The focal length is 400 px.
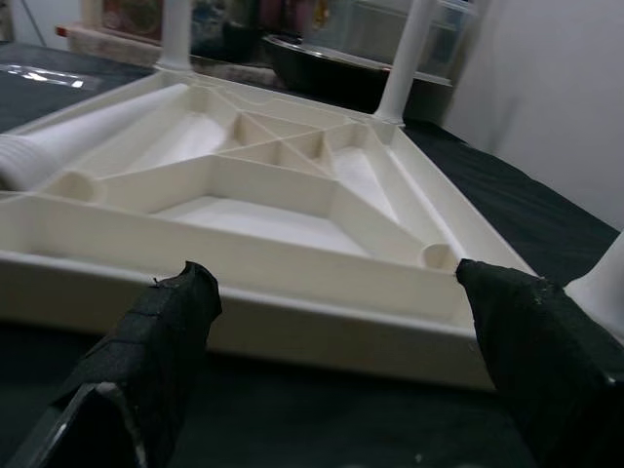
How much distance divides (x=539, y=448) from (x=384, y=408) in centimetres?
10.5

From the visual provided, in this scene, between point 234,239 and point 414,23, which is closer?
point 234,239

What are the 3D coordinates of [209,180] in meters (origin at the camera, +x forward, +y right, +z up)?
(0.250, -0.068, 0.032)

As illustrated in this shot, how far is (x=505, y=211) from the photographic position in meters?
0.47

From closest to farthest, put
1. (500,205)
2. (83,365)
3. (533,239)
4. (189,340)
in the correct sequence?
(83,365), (189,340), (533,239), (500,205)

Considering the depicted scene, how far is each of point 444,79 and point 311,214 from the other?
69.5cm

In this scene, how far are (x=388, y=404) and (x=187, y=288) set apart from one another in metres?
0.12

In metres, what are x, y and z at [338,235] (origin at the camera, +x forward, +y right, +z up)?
(0.250, 0.014, -0.002)

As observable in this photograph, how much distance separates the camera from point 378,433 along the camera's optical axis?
0.16 metres

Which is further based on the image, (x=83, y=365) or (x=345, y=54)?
(x=345, y=54)

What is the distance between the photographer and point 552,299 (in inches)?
2.95

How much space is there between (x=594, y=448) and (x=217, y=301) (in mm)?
83

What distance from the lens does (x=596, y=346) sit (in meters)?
0.06

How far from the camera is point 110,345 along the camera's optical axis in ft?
0.21

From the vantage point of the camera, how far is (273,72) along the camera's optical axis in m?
0.90

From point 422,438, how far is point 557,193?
0.58m

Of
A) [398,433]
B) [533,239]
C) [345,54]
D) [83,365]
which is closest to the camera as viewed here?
[83,365]

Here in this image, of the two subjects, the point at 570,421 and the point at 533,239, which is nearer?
the point at 570,421

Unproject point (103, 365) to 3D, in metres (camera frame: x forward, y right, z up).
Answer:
(0.061, -0.033, -0.021)

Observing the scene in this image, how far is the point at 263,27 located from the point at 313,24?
9.56 inches

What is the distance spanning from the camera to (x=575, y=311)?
0.236 ft

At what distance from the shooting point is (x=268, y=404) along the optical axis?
0.514ft

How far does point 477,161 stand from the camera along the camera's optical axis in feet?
2.23
